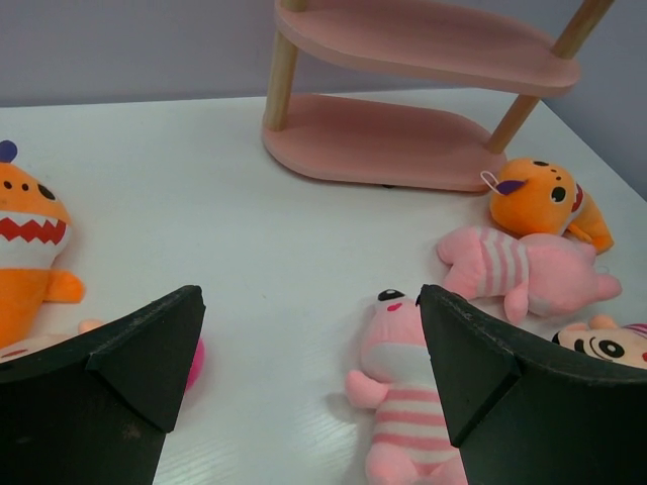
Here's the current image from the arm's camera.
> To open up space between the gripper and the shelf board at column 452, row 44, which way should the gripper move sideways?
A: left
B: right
A
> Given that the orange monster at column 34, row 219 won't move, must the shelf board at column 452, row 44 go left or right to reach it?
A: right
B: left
B
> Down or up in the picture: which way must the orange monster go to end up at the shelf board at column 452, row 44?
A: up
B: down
A
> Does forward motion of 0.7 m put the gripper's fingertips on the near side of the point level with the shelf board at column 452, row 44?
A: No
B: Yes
A
